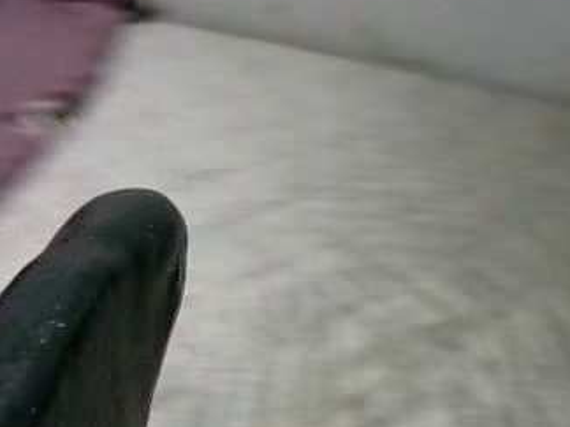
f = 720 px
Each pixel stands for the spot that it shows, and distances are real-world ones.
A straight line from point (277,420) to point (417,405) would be 12.5 cm long.
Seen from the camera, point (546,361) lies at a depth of 68.9 cm.
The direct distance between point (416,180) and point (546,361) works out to 35.1 cm.
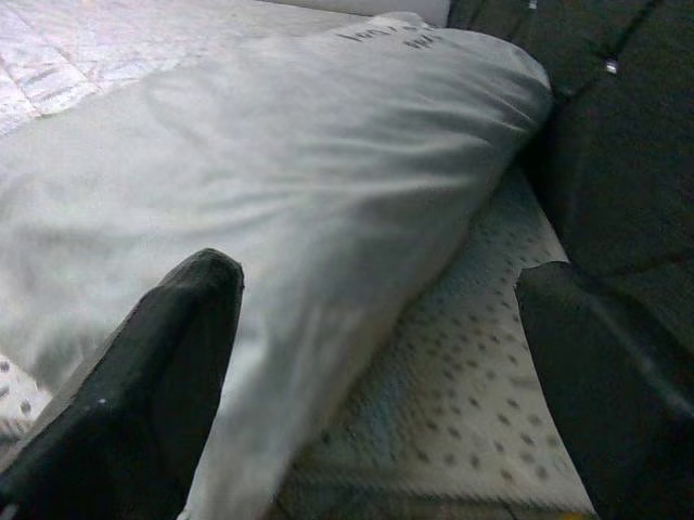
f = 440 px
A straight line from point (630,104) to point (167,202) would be 38.4 cm long.
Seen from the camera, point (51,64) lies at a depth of 71.2 cm.
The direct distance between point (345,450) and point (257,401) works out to 10.4 cm.
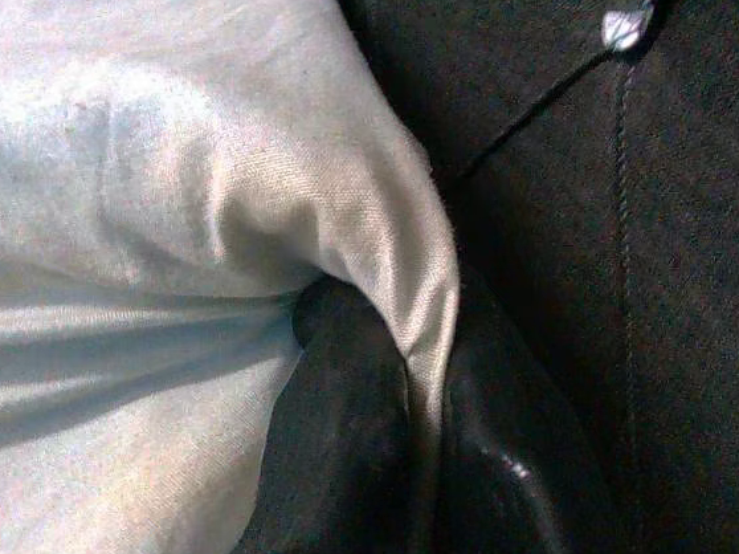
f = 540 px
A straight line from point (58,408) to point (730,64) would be 13.6 cm long.
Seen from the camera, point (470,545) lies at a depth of 6.3 cm.
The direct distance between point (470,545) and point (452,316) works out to 2.6 cm.
